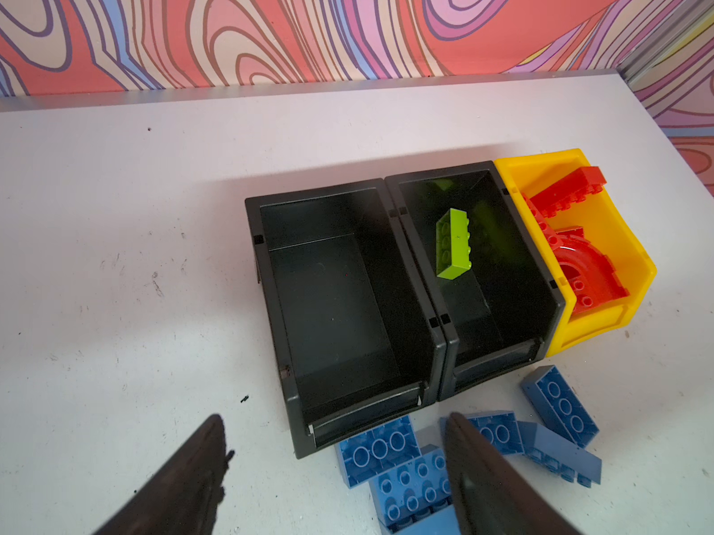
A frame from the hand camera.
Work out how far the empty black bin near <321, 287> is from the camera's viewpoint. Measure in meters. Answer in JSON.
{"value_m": 0.296}
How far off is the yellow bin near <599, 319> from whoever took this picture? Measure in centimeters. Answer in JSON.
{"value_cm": 32.3}
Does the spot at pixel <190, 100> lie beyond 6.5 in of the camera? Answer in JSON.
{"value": true}
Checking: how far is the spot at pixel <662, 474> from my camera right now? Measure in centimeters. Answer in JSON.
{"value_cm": 32.6}
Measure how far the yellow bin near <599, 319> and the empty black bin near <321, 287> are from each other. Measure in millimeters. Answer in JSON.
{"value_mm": 282}
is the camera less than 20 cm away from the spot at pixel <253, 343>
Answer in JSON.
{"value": false}
